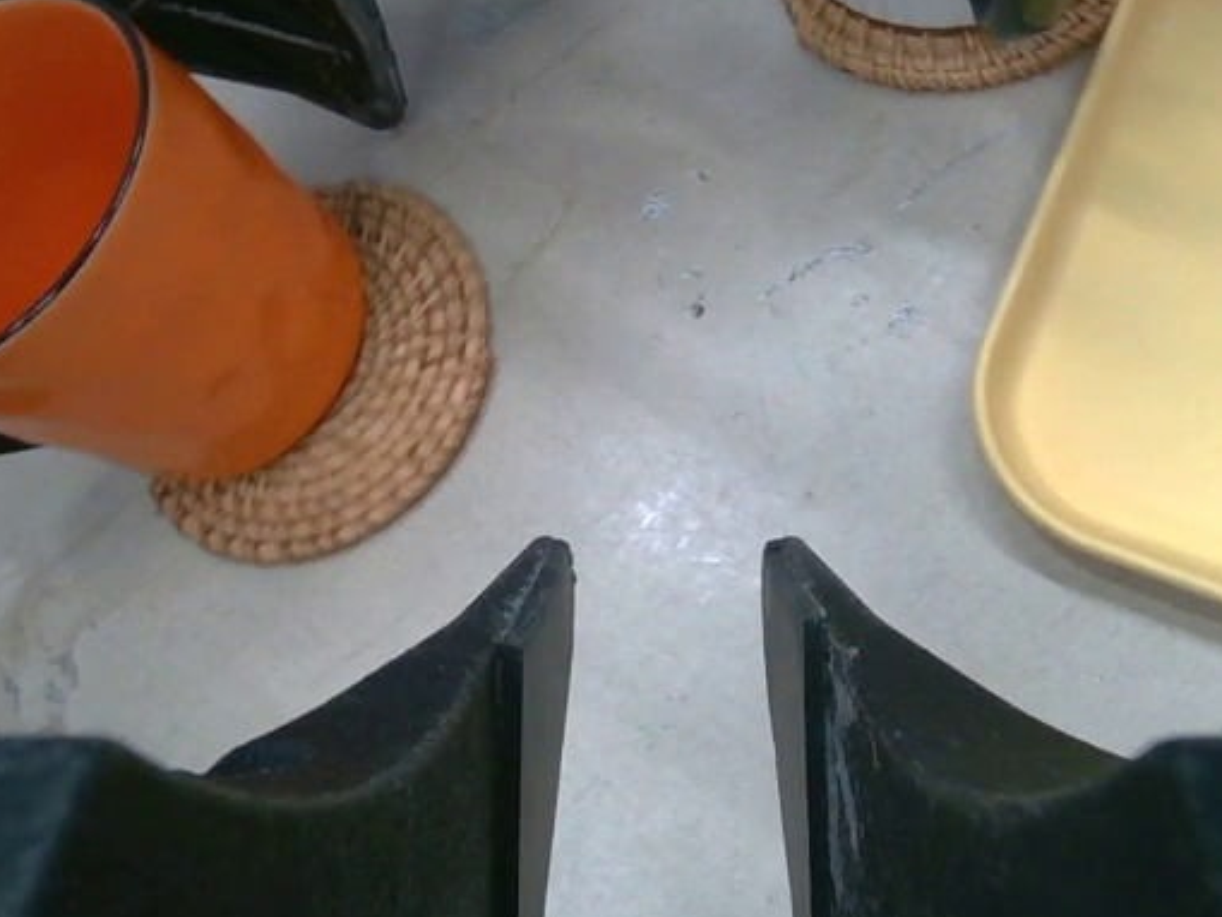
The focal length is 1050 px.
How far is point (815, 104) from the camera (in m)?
0.26
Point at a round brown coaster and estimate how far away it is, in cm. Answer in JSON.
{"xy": [301, 507], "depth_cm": 26.3}
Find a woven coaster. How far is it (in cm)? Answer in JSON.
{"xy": [901, 56], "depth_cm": 25.2}
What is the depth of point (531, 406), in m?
0.26
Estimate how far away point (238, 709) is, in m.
0.26
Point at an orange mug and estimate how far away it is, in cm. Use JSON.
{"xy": [87, 315], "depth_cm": 19.5}
